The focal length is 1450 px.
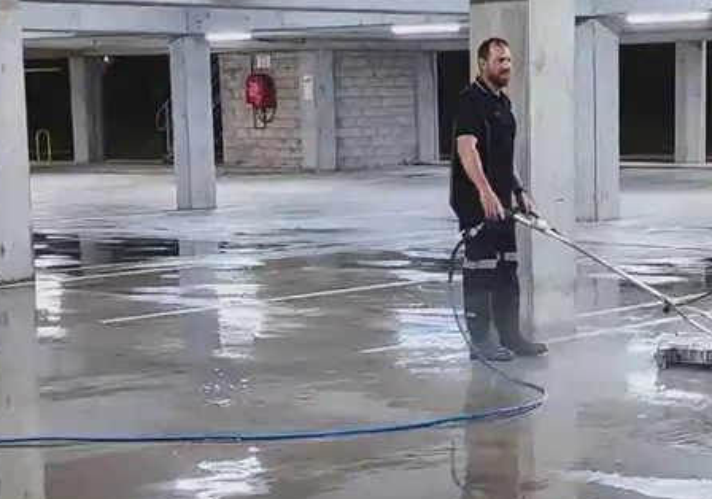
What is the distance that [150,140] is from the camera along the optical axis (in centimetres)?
3547

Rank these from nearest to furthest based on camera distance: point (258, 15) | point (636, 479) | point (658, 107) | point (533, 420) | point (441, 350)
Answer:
point (636, 479) → point (533, 420) → point (441, 350) → point (258, 15) → point (658, 107)

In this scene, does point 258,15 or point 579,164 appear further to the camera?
point 258,15

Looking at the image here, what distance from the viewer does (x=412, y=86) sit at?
1126 inches

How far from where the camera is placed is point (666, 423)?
6.28 meters

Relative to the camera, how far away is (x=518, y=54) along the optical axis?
8519 millimetres

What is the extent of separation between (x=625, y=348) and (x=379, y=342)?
143cm

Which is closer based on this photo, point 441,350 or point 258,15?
point 441,350

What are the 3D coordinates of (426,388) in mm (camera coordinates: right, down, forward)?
(350, 678, 7174)

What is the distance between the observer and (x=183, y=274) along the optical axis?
12146 millimetres

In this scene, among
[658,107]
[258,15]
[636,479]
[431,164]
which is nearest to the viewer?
[636,479]

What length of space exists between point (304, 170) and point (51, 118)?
13.3m

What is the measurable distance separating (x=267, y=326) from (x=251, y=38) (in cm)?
1367

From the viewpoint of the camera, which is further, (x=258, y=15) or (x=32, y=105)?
(x=32, y=105)

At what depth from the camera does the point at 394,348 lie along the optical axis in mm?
8289

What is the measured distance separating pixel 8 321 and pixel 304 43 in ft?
51.0

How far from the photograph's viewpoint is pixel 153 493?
5534 millimetres

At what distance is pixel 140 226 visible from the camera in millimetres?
16572

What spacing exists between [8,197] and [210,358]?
418cm

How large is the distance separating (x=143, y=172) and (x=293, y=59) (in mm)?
3532

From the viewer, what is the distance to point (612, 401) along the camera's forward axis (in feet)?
22.2

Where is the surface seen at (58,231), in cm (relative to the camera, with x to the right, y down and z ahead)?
(-324, -22, 1634)

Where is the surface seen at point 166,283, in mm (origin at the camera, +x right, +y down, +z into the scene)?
(-1466, 255, 11567)
